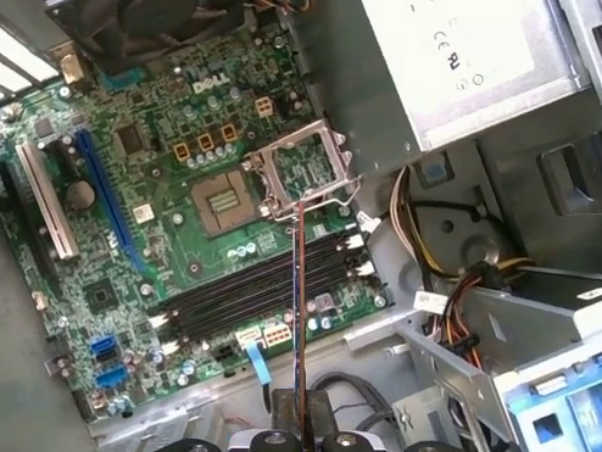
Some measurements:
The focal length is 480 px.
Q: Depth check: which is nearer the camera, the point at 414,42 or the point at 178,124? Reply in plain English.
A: That's the point at 414,42.
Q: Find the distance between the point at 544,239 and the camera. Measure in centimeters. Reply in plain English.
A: Somewhere near 32.7cm.
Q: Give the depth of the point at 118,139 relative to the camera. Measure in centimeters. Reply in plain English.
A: Maybe 34.7cm.
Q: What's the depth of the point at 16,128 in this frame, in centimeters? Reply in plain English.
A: Roughly 34.2cm.
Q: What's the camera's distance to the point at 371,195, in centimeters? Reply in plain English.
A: Roughly 37.0cm.
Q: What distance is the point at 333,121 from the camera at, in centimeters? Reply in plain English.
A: The camera is 35.1cm from the point at 333,121.
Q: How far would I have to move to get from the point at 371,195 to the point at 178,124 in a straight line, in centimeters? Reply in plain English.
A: 15.2cm or so.
